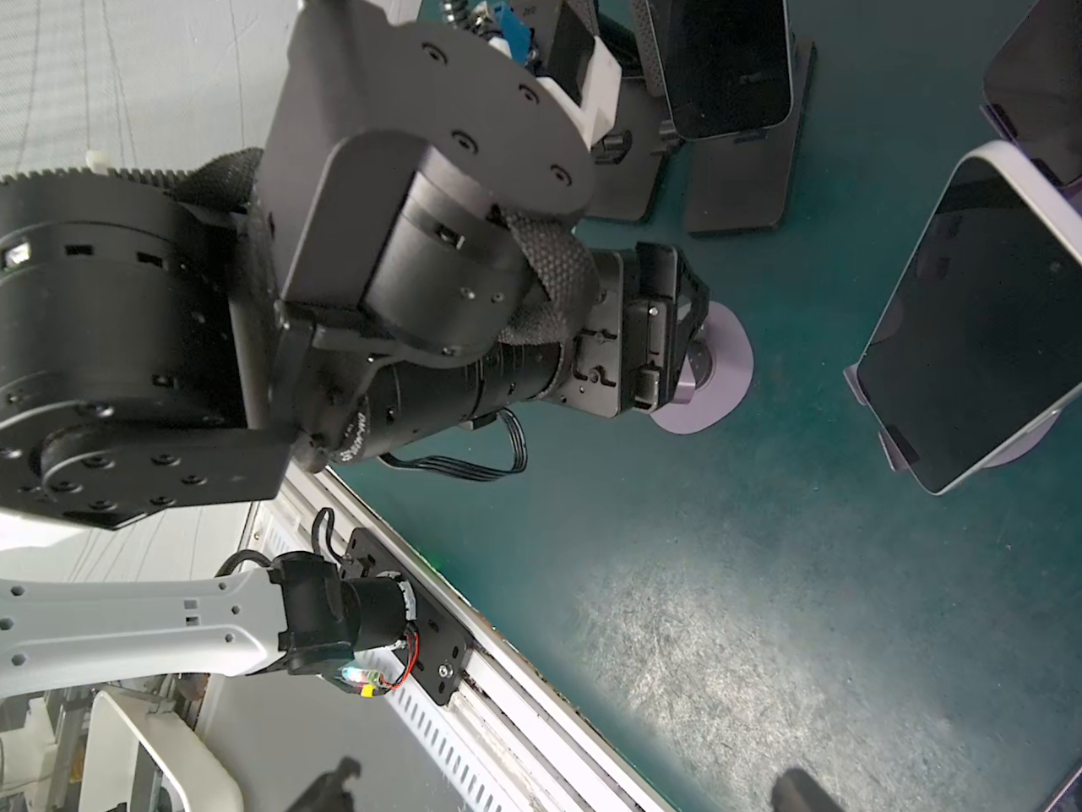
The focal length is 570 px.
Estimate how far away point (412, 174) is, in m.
0.124
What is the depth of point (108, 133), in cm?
50.5
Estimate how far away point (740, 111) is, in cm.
31.8
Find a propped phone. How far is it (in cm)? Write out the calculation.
Position in the image: (993, 324)
Edge pixels: (911, 256), (1057, 418)
Apparent size = √((1057 − 911)² + (418 − 256)²) = 218 px
Actual size ≈ 7.2 cm
Distance = focal length × actual size / apparent size = 570 × 7.2 / 218 = 18.8 cm
